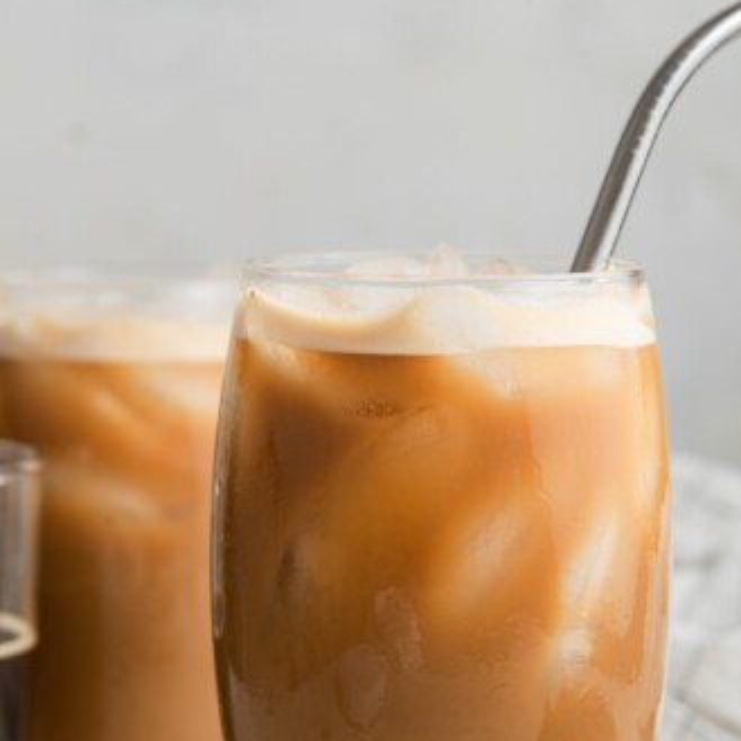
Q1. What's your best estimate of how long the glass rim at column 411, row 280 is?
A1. ~67 mm

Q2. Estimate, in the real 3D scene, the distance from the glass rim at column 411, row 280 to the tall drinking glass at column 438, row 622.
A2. ~56 mm

